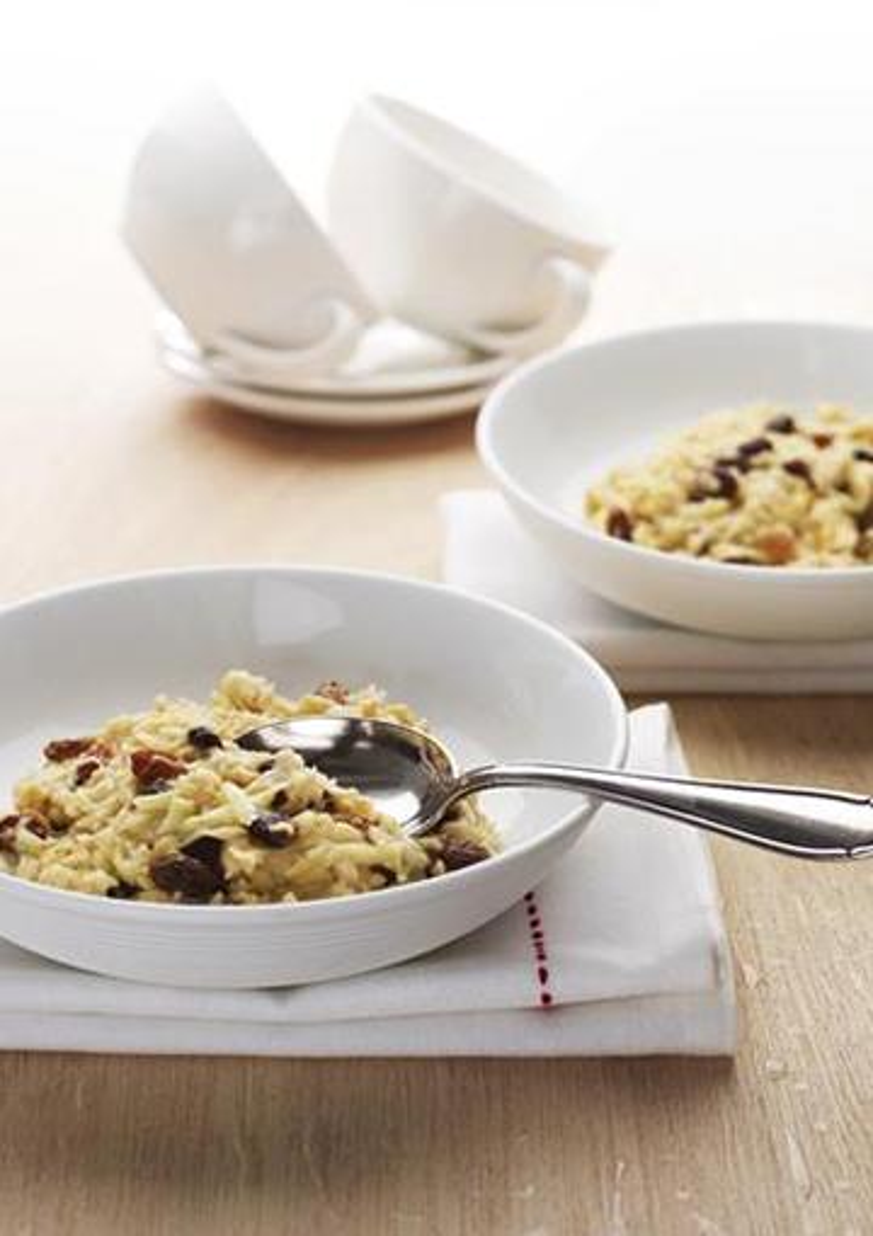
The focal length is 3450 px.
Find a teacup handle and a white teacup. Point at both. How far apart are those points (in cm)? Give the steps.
Teacup handle: pixel (297, 355), depth ≈ 112.9 cm
White teacup: pixel (238, 245), depth ≈ 112.0 cm
Offset in the image plane ≈ 3.9 cm
Depth offset = 112.9 − 112.0 = 0.9 cm
Distance = √(offset in the image plane² + depth offset²) = √(3.9² + 0.9²) = 4.0 cm
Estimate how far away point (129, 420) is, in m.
1.151
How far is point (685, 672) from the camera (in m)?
0.947
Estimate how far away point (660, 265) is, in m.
1.304
